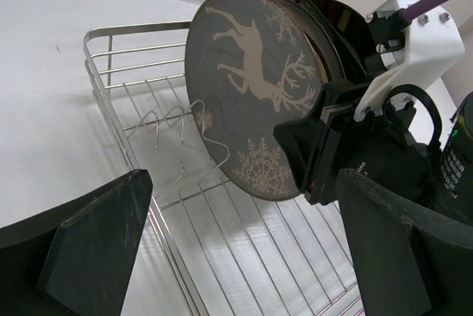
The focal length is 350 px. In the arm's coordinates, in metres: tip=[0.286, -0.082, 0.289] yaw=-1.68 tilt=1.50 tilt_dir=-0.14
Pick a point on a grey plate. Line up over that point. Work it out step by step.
Grey plate: at (245, 89)
Where the gripper would land: (137, 291)
Error right in the image ~ 0.051 m
Error up in the image ~ 0.168 m
Image right, in the arm's axes = (cos(yaw), sin(yaw)) = (cos(-1.68), sin(-1.68)) = (-0.109, -0.994)
Image up, in the arm's axes = (-sin(yaw), cos(yaw)) = (0.994, -0.109)
Move = error right * image right + error up * image up = 0.051 * (-0.109, -0.994) + 0.168 * (0.994, -0.109) = (0.161, -0.069) m
Target = tip + move = (0.286, -0.082) + (0.161, -0.069) = (0.447, -0.151) m
Length of the move = sqrt(0.161**2 + (-0.069)**2) = 0.175 m
Lined up before the move (within 0.02 m)? 0.175 >= 0.02, so no
